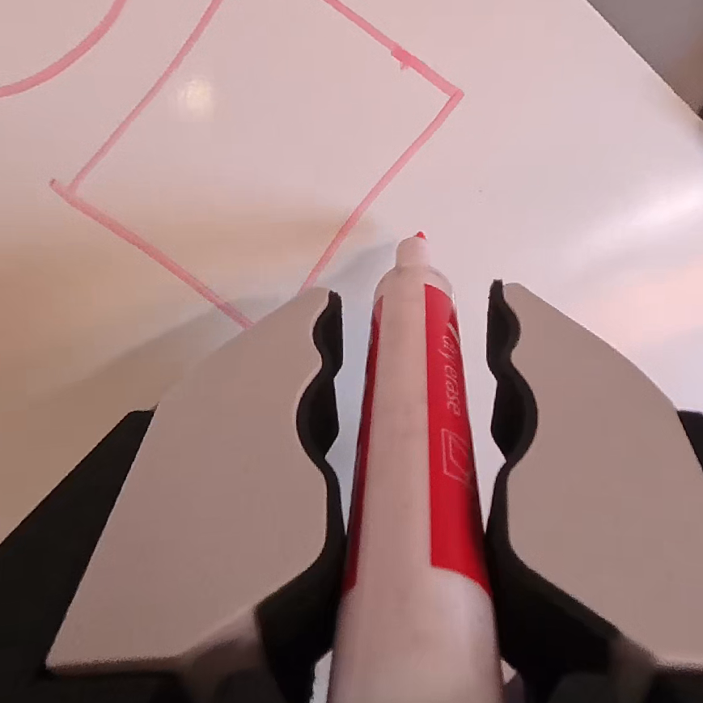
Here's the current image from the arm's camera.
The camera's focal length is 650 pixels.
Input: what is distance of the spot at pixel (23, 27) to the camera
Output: 16.8 centimeters
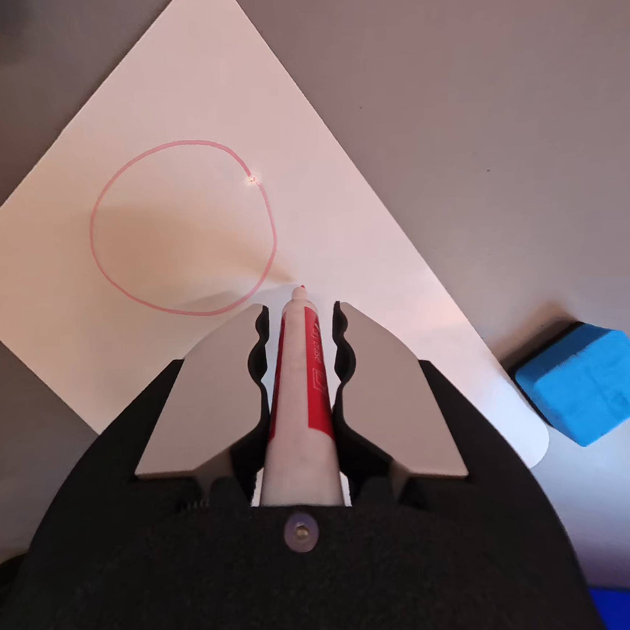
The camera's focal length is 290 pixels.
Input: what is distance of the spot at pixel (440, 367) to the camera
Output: 18.0 centimeters
